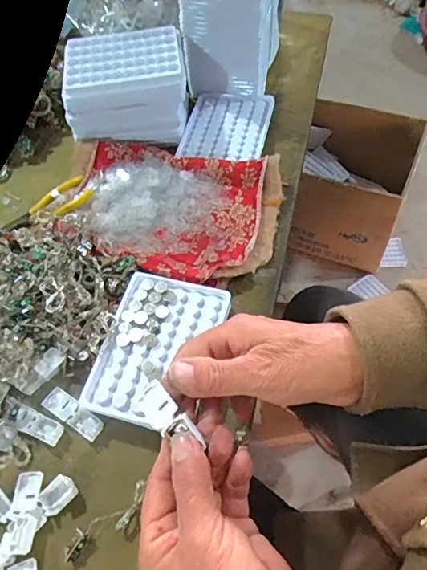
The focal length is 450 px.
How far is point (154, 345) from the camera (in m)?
0.378
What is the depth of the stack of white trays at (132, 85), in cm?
50.3
